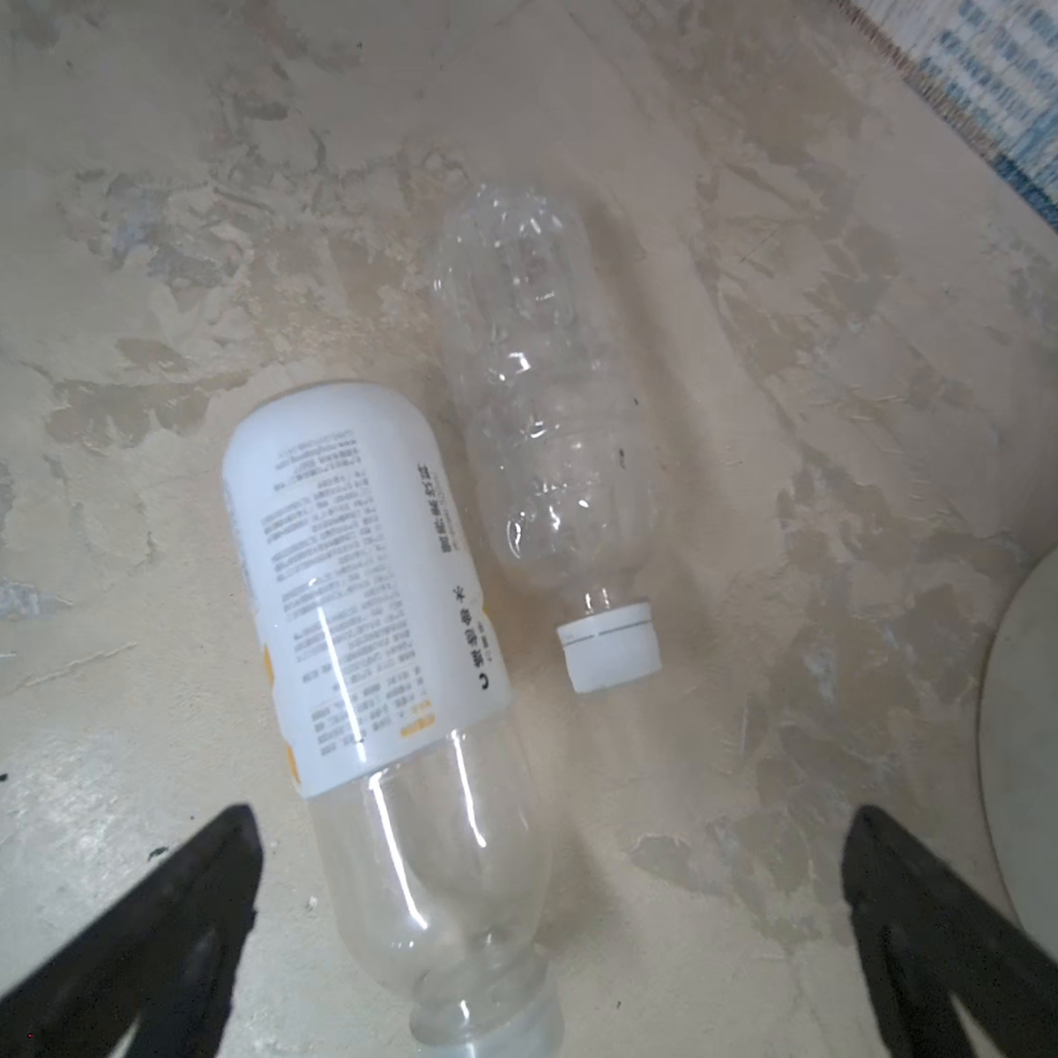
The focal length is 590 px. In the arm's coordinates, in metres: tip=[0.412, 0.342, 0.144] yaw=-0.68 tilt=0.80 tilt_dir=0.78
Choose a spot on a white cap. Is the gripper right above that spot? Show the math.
White cap: at (613, 655)
Where the gripper would land: (526, 810)
Offset right in the image ≈ 0.026 m
Offset up in the image ≈ 0.041 m
Image right, in the arm's axes = (cos(yaw), sin(yaw)) = (cos(-0.68), sin(-0.68)) = (0.778, -0.629)
Image up, in the arm's axes = (-sin(yaw), cos(yaw)) = (0.629, 0.778)
Move = offset right × image right + offset up × image up = 0.026 × (0.778, -0.629) + 0.041 × (0.629, 0.778) = (0.046, 0.016) m
Goal = tip + move = (0.412, 0.342) + (0.046, 0.016) = (0.458, 0.358) m
Length of the move = √(0.046² + 0.016²) = 0.049 m
Lined up (within 0.02 m)? 0.049 ≥ 0.02, so no
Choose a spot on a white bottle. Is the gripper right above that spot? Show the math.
White bottle: at (390, 685)
Where the gripper would land: (526, 810)
Offset right in the image ≈ -0.037 m
Offset up in the image ≈ 0.029 m
Image right, in the arm's axes = (cos(yaw), sin(yaw)) = (cos(-0.68), sin(-0.68)) = (0.778, -0.629)
Image up, in the arm's axes = (-sin(yaw), cos(yaw)) = (0.629, 0.778)
Move = offset right × image right + offset up × image up = -0.037 × (0.778, -0.629) + 0.029 × (0.629, 0.778) = (-0.011, 0.046) m
Goal = tip + move = (0.412, 0.342) + (-0.011, 0.046) = (0.401, 0.388) m
Length of the move = √((-0.011)² + 0.046²) = 0.047 m
Lined up (within 0.02 m)? 0.047 ≥ 0.02, so no
